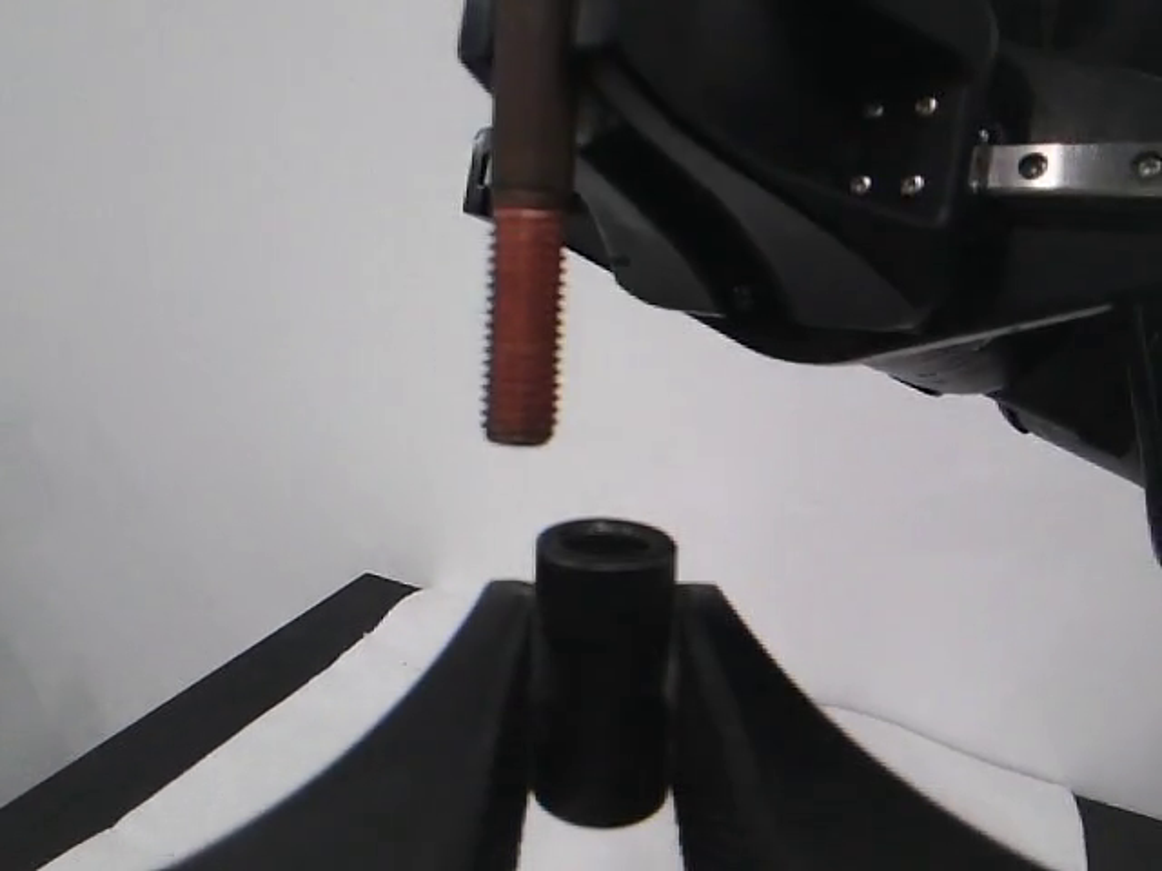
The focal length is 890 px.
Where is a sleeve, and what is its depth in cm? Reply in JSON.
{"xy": [601, 724], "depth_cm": 10.1}
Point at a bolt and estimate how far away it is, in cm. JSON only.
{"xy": [520, 327], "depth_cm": 9.3}
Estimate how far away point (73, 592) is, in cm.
105.4
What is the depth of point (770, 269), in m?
0.138
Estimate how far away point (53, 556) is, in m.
1.048
